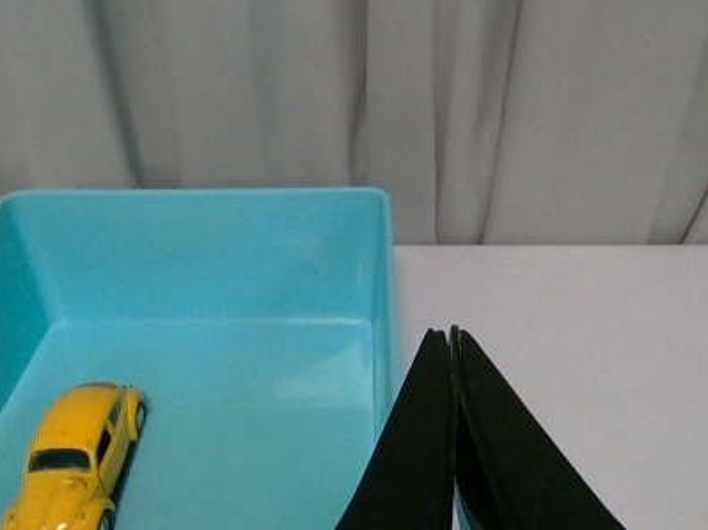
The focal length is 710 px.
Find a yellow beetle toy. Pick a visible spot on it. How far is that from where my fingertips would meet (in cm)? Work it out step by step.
Where the fingertips would meet: pixel (432, 335), depth ≈ 10.2 cm
Yellow beetle toy: pixel (73, 474), depth ≈ 33.6 cm
Ahead = object depth - fingertip depth = 33.6 - 10.2 = 23.4 cm
Right of the fingertips ≈ -15.1 cm
Down from the fingertips ≈ 11.7 cm
Distance = √(ahead² + right² + down²) = √(23.4² + (-15.1)² + 11.7²) = 30.2 cm
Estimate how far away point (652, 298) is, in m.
0.509
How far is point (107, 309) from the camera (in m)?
0.476
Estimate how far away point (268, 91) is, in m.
0.476
